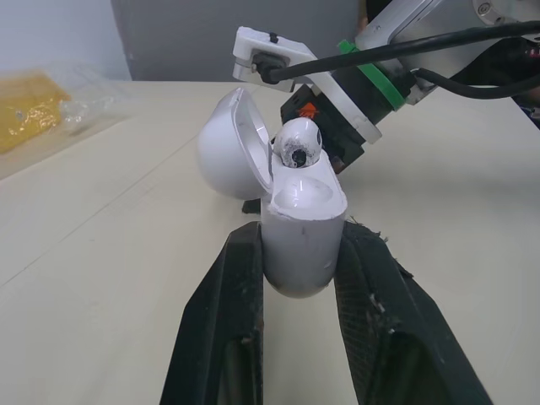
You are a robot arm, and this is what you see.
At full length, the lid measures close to three centimetres.
